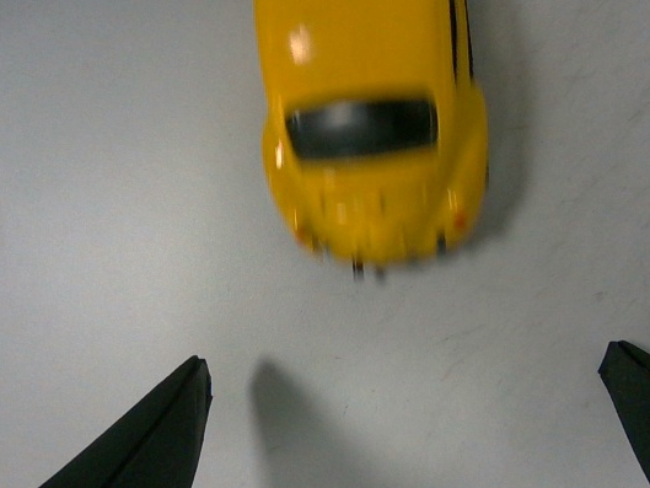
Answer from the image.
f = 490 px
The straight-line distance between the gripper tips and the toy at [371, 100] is 0.052 meters.
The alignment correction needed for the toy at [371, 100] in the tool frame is 0.004 meters to the left and 0.051 meters up.
